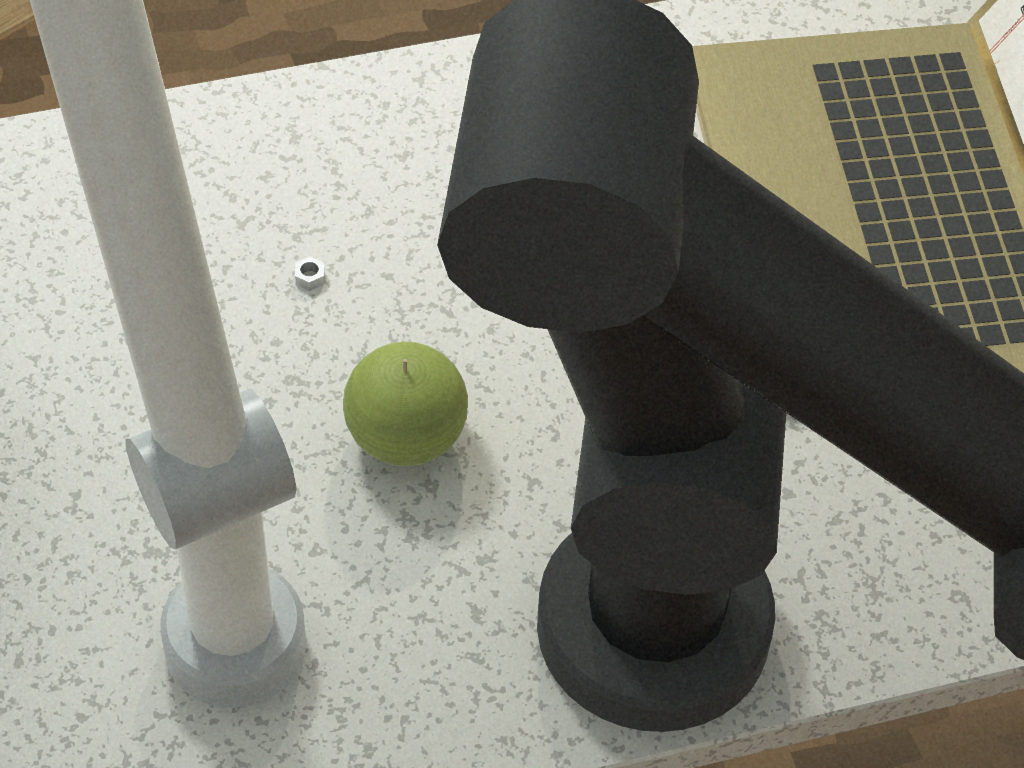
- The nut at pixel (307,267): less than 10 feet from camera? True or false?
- True
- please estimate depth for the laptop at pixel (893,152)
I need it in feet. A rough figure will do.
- 5 feet
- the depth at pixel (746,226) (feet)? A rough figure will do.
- 3 feet
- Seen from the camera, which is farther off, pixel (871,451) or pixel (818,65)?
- Pixel (818,65)
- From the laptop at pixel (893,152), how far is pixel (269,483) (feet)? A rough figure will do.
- 2 feet
